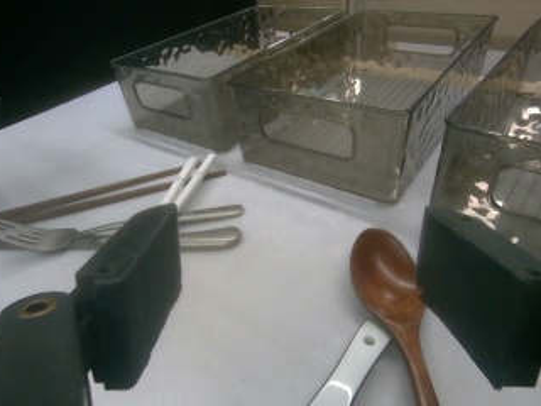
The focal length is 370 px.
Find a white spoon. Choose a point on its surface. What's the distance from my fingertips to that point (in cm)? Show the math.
Where the fingertips would meet: pixel (294, 224), depth ≈ 11.2 cm
White spoon: pixel (345, 376), depth ≈ 16.8 cm
Ahead = object depth - fingertip depth = 16.8 - 11.2 = 5.6 cm
Right of the fingertips ≈ 2.8 cm
Down from the fingertips ≈ 7.3 cm
Distance = sqrt(ahead^2 + right^2 + down^2) = sqrt(5.6^2 + 2.8^2 + 7.3^2) = 9.6 cm
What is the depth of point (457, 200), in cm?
23.0
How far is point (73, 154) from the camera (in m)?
0.401
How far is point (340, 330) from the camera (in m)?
0.202
